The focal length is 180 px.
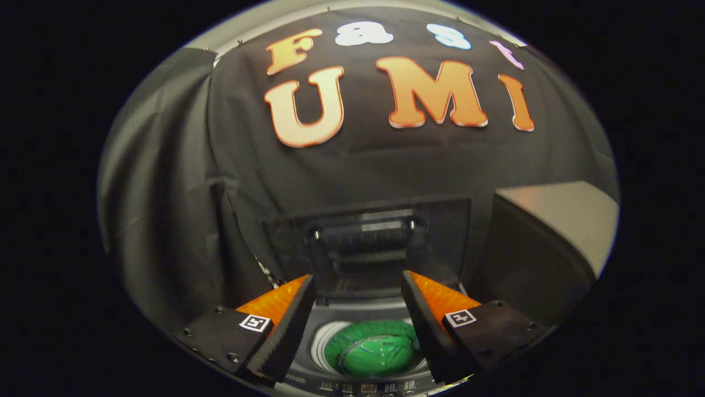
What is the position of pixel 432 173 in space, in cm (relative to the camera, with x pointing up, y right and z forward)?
(12.5, 25.5, 57.4)

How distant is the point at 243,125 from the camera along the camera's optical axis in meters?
0.576

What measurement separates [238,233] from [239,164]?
0.341m

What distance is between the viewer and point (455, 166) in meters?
0.553

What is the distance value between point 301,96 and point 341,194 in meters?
0.454

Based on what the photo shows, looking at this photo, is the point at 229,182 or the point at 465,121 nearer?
the point at 465,121

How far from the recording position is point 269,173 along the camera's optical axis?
0.650m

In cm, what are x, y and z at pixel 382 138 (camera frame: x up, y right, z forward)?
(25.2, 8.1, 55.2)

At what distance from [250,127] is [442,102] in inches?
29.28

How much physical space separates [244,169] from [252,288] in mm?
651

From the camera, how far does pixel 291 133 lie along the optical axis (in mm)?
580

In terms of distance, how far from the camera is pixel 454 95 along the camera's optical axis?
1.484 feet

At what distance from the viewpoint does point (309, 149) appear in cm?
59.4

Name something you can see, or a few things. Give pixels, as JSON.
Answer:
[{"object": "top-loading washing machine", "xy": [363, 353]}]

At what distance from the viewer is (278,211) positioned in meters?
0.710

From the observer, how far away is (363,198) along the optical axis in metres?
0.636
